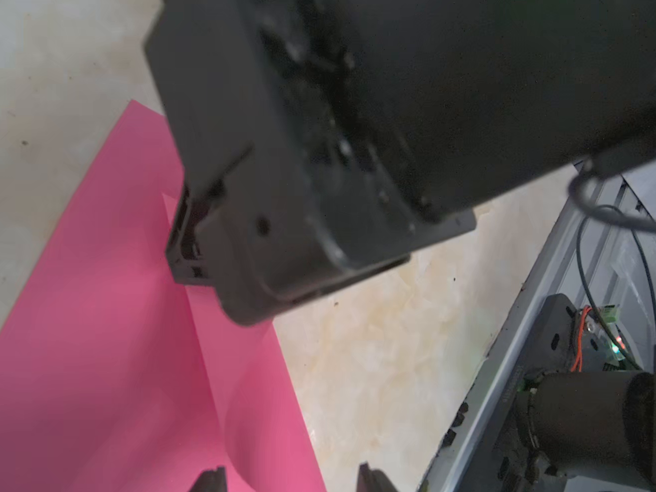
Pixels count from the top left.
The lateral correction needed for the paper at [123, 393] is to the left.
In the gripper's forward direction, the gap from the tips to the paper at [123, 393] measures 5.3 cm.
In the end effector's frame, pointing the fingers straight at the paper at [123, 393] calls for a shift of 7.1 cm to the left and 2.2 cm down.
